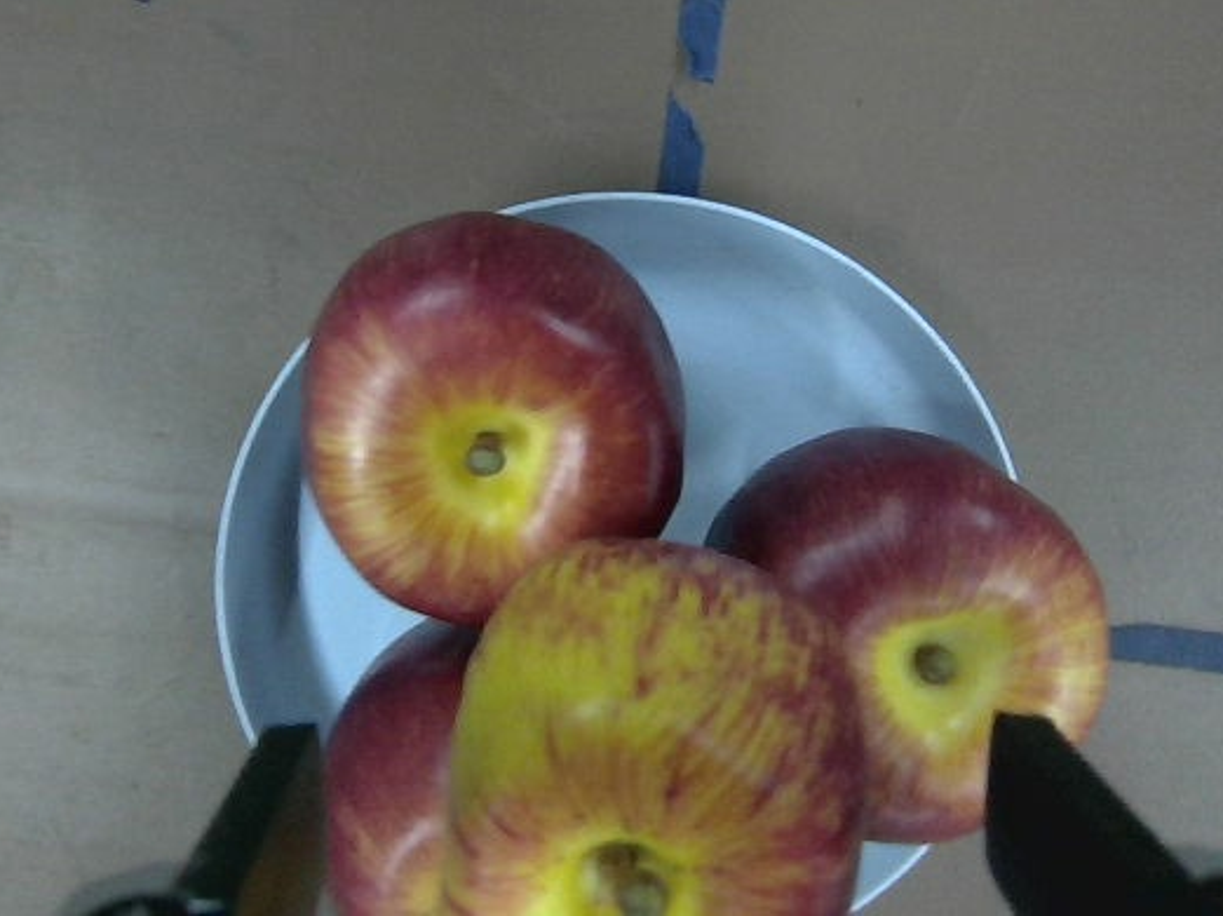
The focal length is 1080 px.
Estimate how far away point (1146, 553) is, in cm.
25.9
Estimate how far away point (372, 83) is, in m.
0.248
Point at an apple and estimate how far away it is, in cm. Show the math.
Location: (494, 386)
Edge pixels: (312, 490), (659, 317)
Size in pixels = sqrt((659 - 312)^2 + (490 - 317)^2) = 388 px
True size: about 6.9 cm
Distance = focal length * true size / size in pixels = 1080 * 6.9 / 388 = 19.2 cm
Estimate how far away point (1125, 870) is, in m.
0.110
